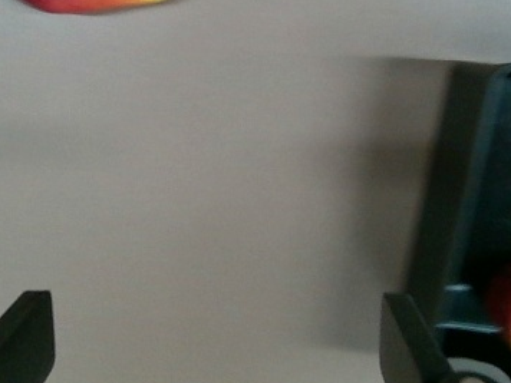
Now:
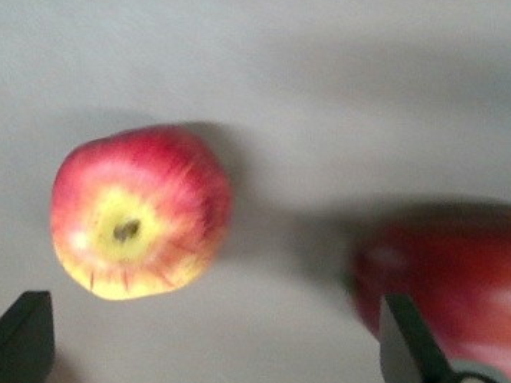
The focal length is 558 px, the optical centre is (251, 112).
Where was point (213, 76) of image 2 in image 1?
out of view
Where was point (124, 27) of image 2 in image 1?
out of view
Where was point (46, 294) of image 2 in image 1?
on the gripper
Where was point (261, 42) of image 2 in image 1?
out of view
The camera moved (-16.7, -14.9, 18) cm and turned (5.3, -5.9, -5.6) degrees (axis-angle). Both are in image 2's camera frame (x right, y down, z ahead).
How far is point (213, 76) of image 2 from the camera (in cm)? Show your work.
Match in image 1: out of view, so can't triangulate
Depth ≈ 26.0 cm
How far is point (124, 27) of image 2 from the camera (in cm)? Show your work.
Match in image 1: out of view, so can't triangulate
Depth ≈ 26.3 cm
